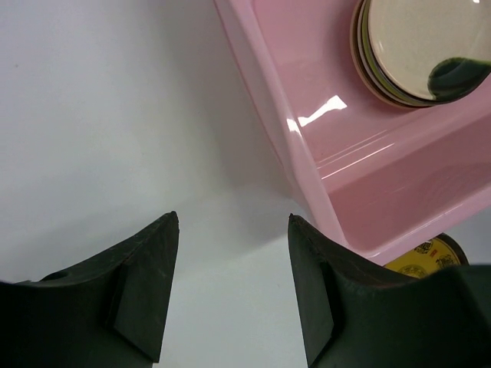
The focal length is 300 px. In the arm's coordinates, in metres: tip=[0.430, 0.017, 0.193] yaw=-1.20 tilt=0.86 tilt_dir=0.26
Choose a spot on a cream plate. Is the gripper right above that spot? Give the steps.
Cream plate: pixel (432, 44)
Where the gripper would land: (219, 197)
Error right in the picture ~ 0.221 m
Error up in the picture ~ 0.160 m
Picture right, in the arm's axes = (cos(yaw), sin(yaw)) = (cos(-1.20), sin(-1.20)) = (0.362, -0.932)
Picture up, in the arm's axes = (-sin(yaw), cos(yaw)) = (0.932, 0.362)
Move = error right * picture right + error up * picture up = 0.221 * (0.362, -0.932) + 0.160 * (0.932, 0.362) = (0.229, -0.148) m
New position = tip + move = (0.430, 0.017) + (0.229, -0.148) = (0.659, -0.131) m
Distance to move = sqrt(0.229**2 + (-0.148)**2) = 0.273 m
Lined up (within 0.02 m)? 0.273 >= 0.02, so no
